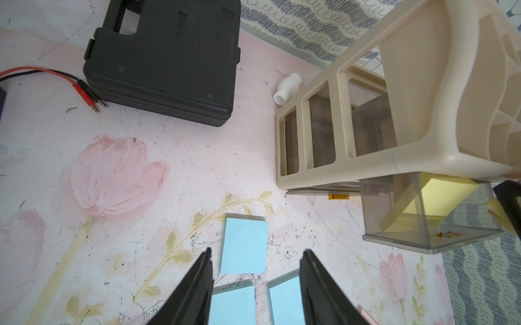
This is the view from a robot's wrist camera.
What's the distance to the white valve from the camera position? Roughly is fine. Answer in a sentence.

I'd say 15 inches.

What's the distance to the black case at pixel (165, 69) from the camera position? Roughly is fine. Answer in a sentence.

I'd say 10 inches.

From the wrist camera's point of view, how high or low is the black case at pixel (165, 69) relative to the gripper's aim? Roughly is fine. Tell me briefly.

A correction of 3 inches up.

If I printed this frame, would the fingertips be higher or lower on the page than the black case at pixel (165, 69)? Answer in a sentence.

In the frame, the fingertips appear lower than the black case at pixel (165, 69).

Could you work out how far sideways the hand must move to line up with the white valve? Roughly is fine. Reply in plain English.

3 inches to the right to line up with the white valve.

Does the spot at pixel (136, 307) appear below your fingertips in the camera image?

Yes.

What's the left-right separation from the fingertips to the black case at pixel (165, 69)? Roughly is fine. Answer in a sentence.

My estimate is 5 inches to the left.

